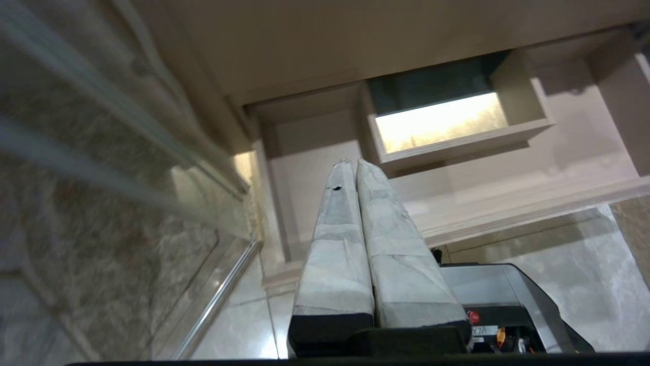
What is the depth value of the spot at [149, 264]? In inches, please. 39.6 in.
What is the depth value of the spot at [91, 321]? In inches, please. 38.2 in.
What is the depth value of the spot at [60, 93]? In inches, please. 11.9 in.
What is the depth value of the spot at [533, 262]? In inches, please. 40.7 in.
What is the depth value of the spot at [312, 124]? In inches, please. 33.9 in.
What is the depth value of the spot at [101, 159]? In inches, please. 13.3 in.
